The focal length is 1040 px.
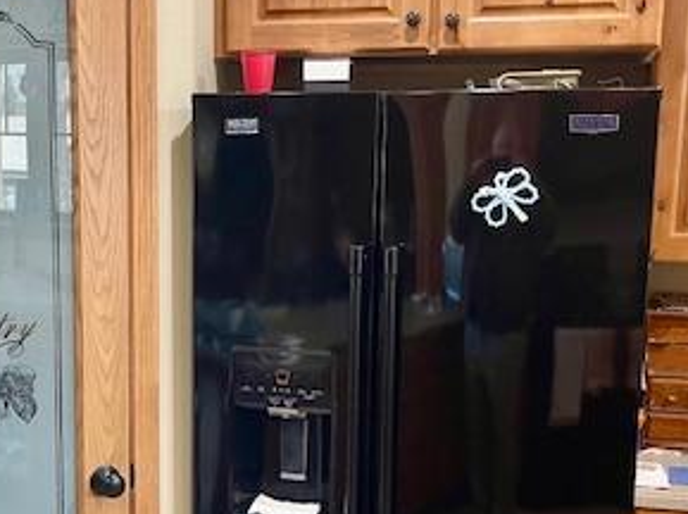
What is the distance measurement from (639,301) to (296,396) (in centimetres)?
74

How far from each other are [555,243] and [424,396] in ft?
1.36

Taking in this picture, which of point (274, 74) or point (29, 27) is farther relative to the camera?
point (274, 74)

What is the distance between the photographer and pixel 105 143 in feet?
7.42

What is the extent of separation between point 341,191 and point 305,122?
6.5 inches

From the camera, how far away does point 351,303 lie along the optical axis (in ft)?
7.36

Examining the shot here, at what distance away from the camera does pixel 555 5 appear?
2.39 meters

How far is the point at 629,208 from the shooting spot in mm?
2194

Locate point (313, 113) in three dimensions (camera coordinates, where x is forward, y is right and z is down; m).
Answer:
(2.24, -0.07, -0.30)

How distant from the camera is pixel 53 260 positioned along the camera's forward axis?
2.24 meters

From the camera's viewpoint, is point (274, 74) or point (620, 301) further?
point (274, 74)

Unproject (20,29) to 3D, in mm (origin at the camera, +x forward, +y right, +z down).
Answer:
(2172, -679, -475)

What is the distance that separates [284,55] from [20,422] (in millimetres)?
1053

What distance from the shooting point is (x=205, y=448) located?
7.66ft

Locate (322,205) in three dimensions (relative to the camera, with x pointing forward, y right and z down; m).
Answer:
(2.25, -0.05, -0.11)

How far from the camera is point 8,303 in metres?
2.19

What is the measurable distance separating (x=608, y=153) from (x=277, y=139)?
0.68 meters

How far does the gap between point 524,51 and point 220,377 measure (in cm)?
100

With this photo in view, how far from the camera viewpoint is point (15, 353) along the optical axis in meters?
2.20

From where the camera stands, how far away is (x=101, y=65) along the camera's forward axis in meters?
2.25
